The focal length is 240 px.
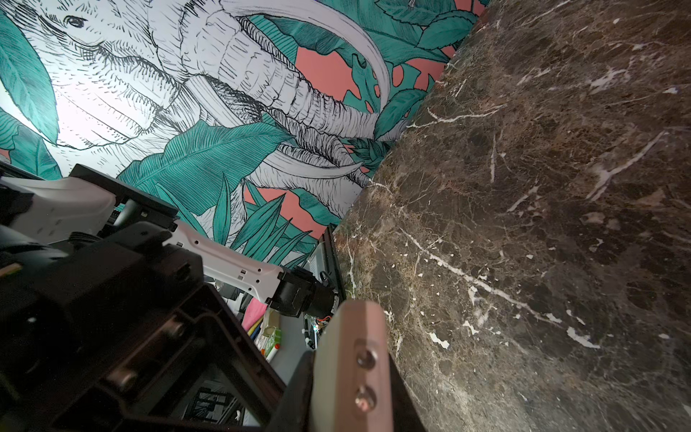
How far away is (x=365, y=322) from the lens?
7.1 cm

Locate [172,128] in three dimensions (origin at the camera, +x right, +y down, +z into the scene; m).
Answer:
(-0.436, -0.229, 0.622)

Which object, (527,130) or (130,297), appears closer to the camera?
(130,297)

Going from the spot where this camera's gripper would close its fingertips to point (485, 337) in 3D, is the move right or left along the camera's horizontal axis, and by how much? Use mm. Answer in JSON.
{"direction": "right", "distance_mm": 152}

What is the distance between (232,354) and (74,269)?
0.065m

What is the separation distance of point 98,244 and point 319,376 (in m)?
0.098

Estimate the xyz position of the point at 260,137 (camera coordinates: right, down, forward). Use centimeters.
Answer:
(-22.5, -22.0, 66.1)

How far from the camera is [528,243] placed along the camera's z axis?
0.259 metres

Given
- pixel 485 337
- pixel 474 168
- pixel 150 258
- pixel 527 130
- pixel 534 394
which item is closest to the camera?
pixel 150 258

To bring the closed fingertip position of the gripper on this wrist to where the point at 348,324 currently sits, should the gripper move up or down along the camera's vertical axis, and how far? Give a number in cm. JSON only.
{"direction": "up", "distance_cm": 2.3}

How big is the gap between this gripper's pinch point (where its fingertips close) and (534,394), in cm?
21.3

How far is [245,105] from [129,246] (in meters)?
0.625

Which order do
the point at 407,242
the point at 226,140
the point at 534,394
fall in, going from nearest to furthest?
1. the point at 534,394
2. the point at 407,242
3. the point at 226,140

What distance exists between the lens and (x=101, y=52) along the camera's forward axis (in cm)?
53.6

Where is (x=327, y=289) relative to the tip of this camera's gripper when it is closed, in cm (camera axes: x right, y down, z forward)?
(-3.1, 8.2, 42.1)

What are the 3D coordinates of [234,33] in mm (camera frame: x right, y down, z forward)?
(-250, -412, 558)

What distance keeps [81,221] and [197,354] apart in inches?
10.25

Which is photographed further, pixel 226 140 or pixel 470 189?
pixel 226 140

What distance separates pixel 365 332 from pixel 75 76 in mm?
847

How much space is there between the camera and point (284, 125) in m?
0.659

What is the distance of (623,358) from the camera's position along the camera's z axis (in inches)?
6.79

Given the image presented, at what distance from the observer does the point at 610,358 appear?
177 millimetres

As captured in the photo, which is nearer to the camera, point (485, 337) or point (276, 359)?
point (485, 337)

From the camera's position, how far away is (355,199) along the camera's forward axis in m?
0.716

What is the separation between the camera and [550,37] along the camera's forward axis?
1.181ft

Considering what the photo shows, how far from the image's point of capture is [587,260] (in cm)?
21.2

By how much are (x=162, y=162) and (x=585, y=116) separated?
84.9 centimetres
